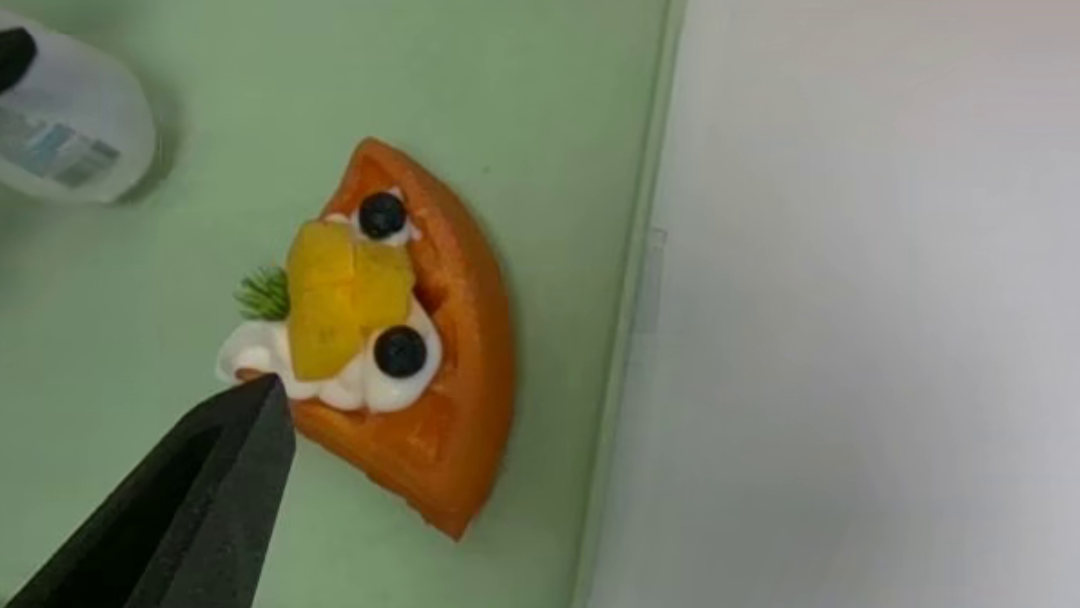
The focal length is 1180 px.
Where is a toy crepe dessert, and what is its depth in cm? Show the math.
Position in the image: (378, 316)
Edges: (288, 249), (513, 406)
Size in the image = √((513 − 288)² + (406 − 249)²) = 274 px
True size ≈ 7.0 cm
Depth = focal length × true size / size in the image = 1180 × 7.0 / 274 = 30.1 cm
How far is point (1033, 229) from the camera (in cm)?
31.5
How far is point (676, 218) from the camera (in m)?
0.341
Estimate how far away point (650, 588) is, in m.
0.318
